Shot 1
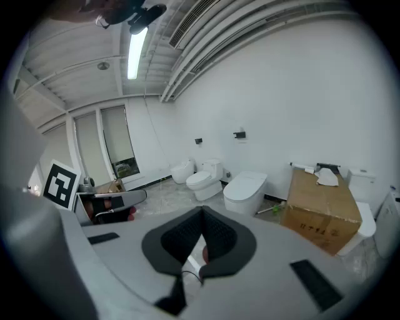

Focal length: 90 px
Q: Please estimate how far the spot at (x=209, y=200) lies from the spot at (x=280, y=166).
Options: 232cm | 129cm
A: 129cm
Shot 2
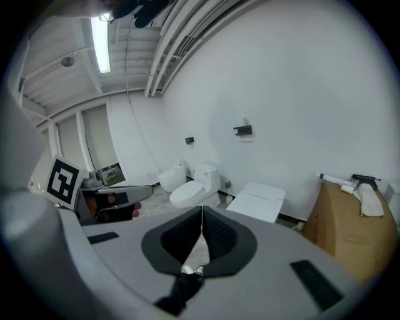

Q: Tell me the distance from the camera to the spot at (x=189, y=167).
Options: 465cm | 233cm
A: 233cm
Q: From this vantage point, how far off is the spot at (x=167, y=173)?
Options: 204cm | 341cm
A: 204cm
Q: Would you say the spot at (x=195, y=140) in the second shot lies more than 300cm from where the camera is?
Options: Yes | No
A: No
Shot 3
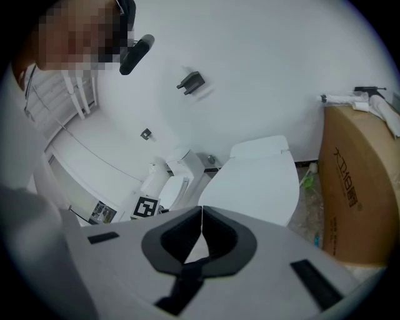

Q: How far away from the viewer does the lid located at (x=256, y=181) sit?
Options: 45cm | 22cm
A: 45cm
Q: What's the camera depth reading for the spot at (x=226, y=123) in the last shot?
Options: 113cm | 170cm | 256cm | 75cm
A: 75cm
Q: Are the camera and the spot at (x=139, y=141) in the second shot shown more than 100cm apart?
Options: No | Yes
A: Yes
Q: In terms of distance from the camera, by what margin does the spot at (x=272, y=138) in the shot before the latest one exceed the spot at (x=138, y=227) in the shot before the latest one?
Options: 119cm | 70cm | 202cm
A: 70cm
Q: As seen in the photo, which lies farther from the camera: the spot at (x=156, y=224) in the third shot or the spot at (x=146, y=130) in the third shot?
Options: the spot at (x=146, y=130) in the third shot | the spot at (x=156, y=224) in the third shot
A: the spot at (x=146, y=130) in the third shot
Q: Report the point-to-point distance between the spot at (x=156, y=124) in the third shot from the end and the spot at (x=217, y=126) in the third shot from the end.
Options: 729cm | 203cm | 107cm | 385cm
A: 203cm
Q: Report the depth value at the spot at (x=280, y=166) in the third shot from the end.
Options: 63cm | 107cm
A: 107cm
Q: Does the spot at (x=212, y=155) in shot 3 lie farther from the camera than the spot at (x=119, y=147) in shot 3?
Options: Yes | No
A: No
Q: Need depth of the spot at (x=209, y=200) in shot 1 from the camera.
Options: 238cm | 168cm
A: 168cm
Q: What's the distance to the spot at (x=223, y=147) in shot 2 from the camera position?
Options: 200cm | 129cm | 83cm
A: 129cm
